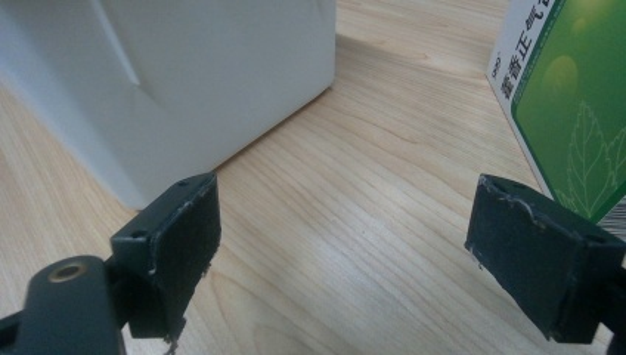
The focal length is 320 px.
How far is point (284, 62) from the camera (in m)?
0.179
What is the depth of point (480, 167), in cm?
17.3
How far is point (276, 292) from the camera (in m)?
0.133
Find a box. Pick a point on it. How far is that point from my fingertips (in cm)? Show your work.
Where the fingertips would meet: pixel (337, 195), depth ≈ 11.2 cm
Box: pixel (157, 80), depth ≈ 12.9 cm
Forward = object depth − fingertip depth = 12.9 − 11.2 = 1.7 cm
Right of the fingertips ≈ -7.2 cm
Down from the fingertips ≈ -4.6 cm
Distance = √(forward² + right² + down²) = √(1.7² + (-7.2)² + (-4.6)²) = 8.7 cm
